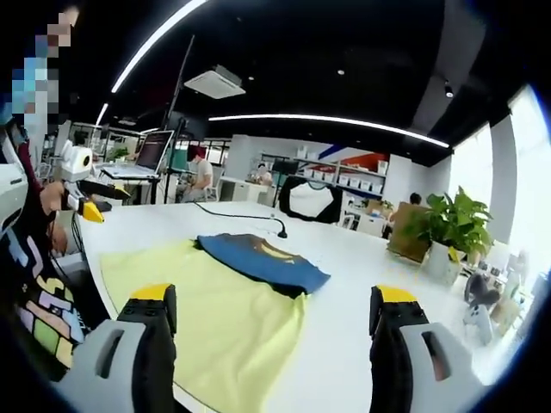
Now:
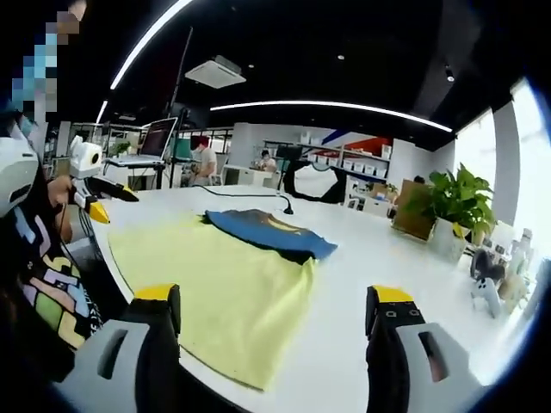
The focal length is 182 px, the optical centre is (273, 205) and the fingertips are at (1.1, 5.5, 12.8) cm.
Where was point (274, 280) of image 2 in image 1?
[264, 315]
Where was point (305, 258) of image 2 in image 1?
[297, 293]
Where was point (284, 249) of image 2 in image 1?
[276, 282]
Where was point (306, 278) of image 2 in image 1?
[298, 314]
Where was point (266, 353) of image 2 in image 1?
[255, 393]
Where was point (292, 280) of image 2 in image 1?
[283, 316]
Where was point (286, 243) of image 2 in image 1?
[278, 276]
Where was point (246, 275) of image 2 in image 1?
[236, 309]
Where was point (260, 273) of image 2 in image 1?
[251, 307]
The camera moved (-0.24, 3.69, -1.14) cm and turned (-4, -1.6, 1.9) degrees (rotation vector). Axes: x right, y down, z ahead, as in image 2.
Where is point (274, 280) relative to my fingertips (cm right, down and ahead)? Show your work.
Same point in image 1: (264, 315)
Lens distortion: too large to triangulate
Depth by eye ≈ 24.9 cm
Right of the camera ≈ 0.1 cm
Down from the camera ≈ 10.8 cm
Offset = (right, down, depth) - fingertips = (0.1, 10.8, 24.9) - (1.1, 5.5, 12.8) = (-1.0, 5.3, 12.1) cm
Is that point where the fingertips would close? no
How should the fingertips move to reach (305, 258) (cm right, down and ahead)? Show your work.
Same point in image 1: (297, 293)
Lens distortion: too large to triangulate
Depth by eye ≈ 32.0 cm
Right of the camera ≈ 5.8 cm
Down from the camera ≈ 9.7 cm
Offset = (right, down, depth) - fingertips = (5.8, 9.7, 32.0) - (1.1, 5.5, 12.8) = (4.7, 4.2, 19.2) cm
Is that point where the fingertips would close? no
